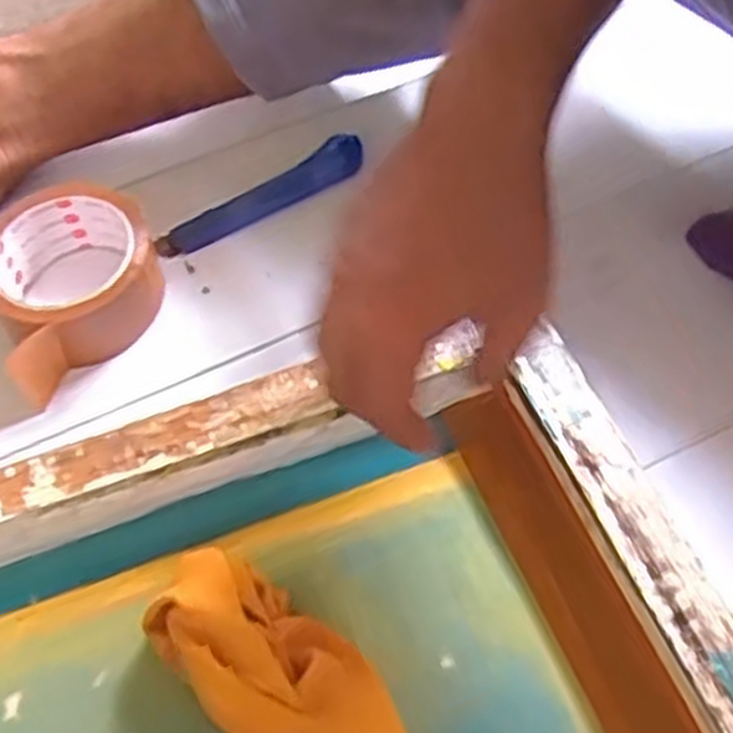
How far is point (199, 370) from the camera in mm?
545

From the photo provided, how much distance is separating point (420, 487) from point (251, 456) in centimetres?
8.7

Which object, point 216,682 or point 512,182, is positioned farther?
point 216,682

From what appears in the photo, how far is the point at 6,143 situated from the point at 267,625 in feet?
1.09

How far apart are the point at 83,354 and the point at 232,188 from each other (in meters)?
0.17

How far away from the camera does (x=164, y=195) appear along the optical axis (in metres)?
0.63

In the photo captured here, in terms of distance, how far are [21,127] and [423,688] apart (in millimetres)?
390

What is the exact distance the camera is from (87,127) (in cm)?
58.4

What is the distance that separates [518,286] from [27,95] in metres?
0.35

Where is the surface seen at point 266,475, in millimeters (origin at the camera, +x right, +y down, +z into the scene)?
(-52, 55, 509)

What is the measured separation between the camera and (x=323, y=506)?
1.634 feet

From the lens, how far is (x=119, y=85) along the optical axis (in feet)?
1.87

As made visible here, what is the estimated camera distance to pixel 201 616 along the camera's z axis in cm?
43.8

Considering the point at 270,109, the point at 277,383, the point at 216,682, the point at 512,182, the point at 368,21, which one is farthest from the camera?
the point at 270,109

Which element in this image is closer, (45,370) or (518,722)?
(518,722)

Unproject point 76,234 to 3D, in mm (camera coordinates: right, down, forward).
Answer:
(-176, -80, 575)

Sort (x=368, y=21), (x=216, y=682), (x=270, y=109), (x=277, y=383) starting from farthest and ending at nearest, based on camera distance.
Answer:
(x=270, y=109) → (x=368, y=21) → (x=277, y=383) → (x=216, y=682)

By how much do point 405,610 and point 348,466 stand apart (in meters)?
0.08

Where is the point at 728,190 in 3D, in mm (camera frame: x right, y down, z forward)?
(218, -107, 588)

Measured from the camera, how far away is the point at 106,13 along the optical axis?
0.55 m

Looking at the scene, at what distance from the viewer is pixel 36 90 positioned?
565 mm

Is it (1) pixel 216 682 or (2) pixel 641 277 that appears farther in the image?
(2) pixel 641 277

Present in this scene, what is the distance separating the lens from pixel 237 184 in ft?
2.12
